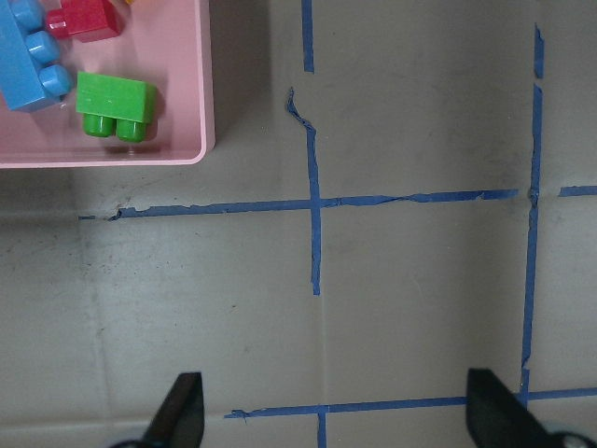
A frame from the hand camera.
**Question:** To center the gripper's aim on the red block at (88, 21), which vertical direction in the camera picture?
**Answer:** up

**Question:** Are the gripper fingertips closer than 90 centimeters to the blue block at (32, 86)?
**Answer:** yes

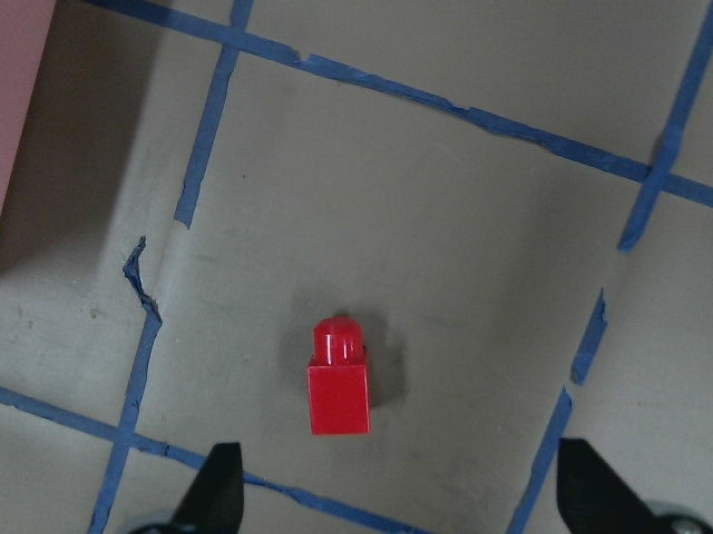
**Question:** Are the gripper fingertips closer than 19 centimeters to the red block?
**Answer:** yes

